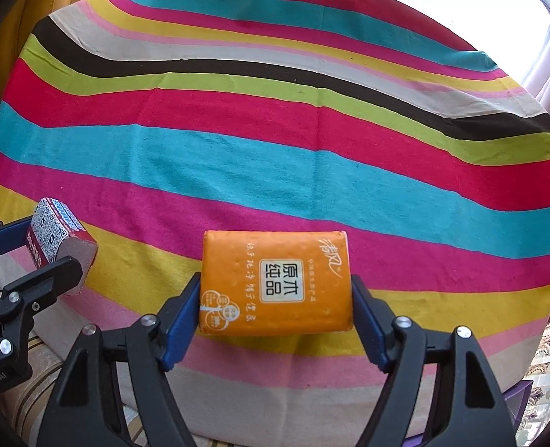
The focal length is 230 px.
closer to camera: pixel column 163, row 258 or pixel column 194, row 307? Pixel column 194, row 307 is in front.
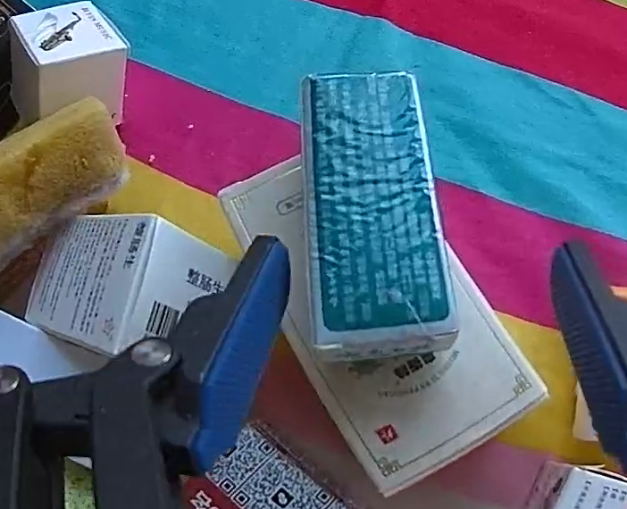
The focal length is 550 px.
closer to camera: pixel column 29, row 255 or pixel column 323, row 143? Pixel column 323, row 143 is in front.
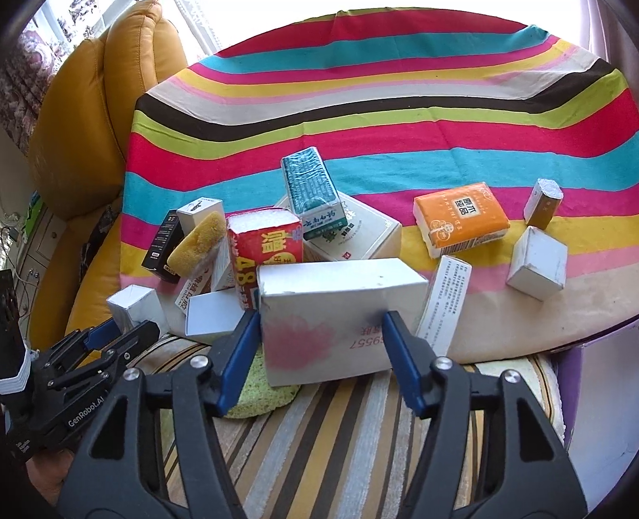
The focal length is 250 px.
closer to camera: pixel column 348, row 95 or pixel column 162, row 357? Pixel column 162, row 357 is in front.
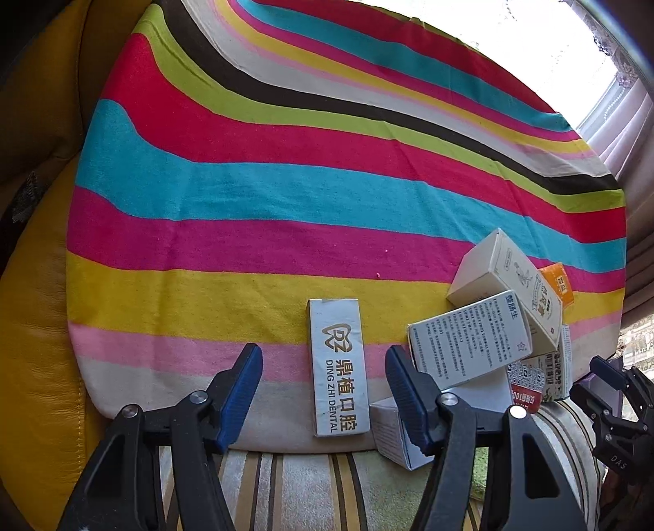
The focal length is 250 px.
closer to camera: pixel column 125, row 390 or pixel column 317, row 174? Pixel column 125, row 390 is in front.
